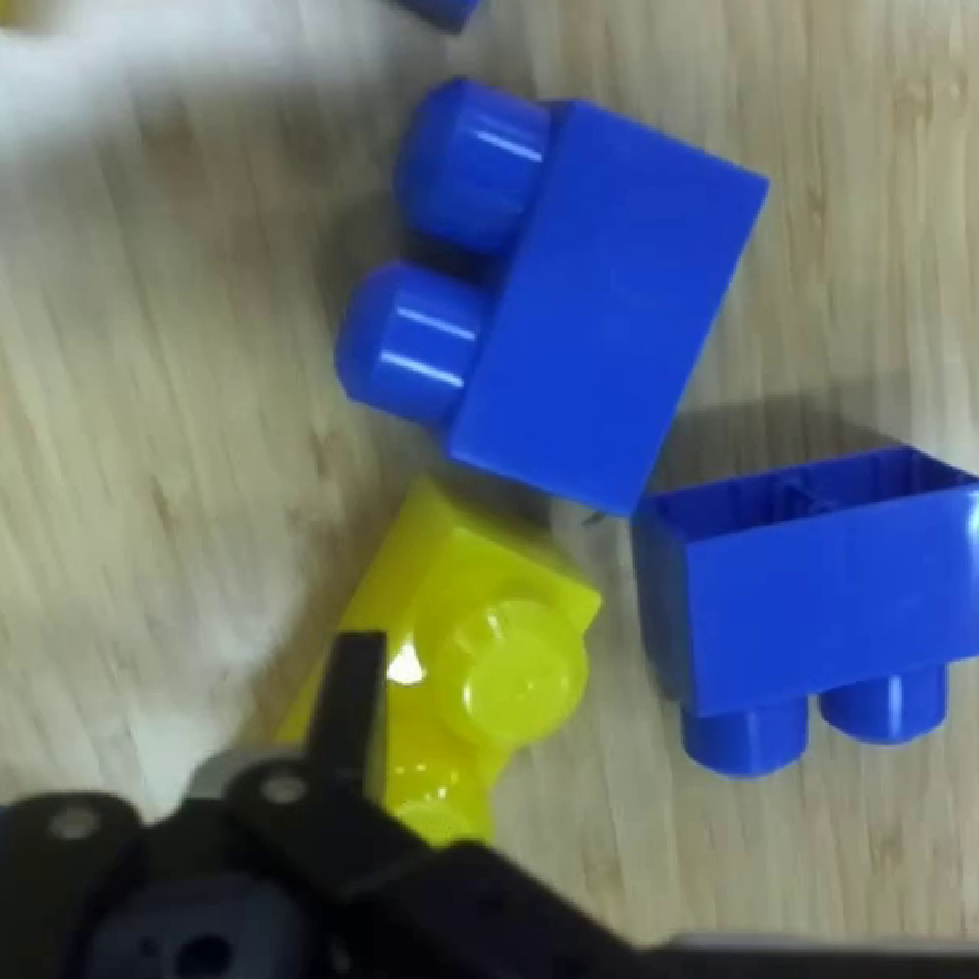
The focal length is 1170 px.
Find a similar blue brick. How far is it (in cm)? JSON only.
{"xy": [811, 563], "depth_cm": 21.9}
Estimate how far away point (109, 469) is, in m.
0.220
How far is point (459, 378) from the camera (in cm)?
19.7
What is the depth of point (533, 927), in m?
0.088
